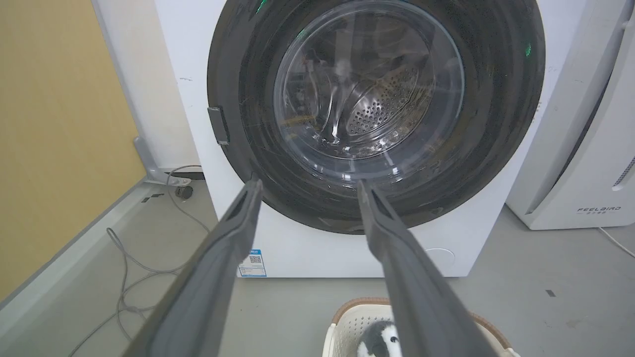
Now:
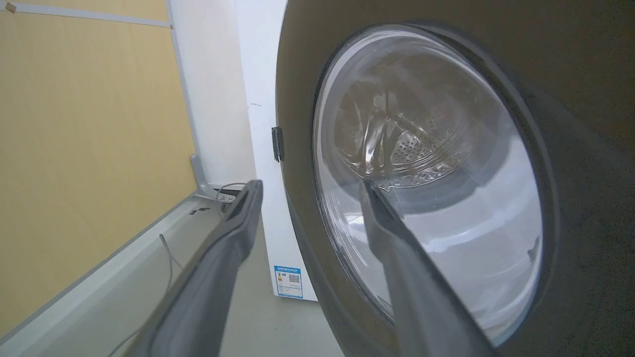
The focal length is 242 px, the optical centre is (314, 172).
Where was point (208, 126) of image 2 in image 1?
[149, 105]
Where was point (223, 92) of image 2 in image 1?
[161, 65]
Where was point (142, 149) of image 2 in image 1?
[72, 136]
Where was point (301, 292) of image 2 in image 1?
[264, 271]
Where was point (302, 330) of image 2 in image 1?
[268, 308]
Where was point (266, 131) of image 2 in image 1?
[202, 109]
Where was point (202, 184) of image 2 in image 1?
[152, 169]
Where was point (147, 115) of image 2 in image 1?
[71, 97]
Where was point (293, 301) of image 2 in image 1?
[258, 281]
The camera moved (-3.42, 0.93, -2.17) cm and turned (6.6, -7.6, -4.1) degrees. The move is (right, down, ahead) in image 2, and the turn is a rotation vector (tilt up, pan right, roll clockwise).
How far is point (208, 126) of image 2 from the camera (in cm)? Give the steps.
Match in image 1: (149, 105)
Lens distortion: small
With the camera's turn undone = (149, 105) rotated by (-6.6, 7.6, 4.1) degrees = (199, 129)
Disparity in x = 199 - 208 = -9 px, too small to triangulate
Estimated depth ≈ 105.4 cm
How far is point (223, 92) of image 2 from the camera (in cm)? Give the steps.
Match in image 1: (161, 65)
Lens distortion: small
With the camera's turn undone = (161, 65) rotated by (-6.6, 7.6, 4.1) degrees = (214, 94)
Disparity in x = 214 - 223 = -9 px, too small to triangulate
Estimated depth ≈ 97.4 cm
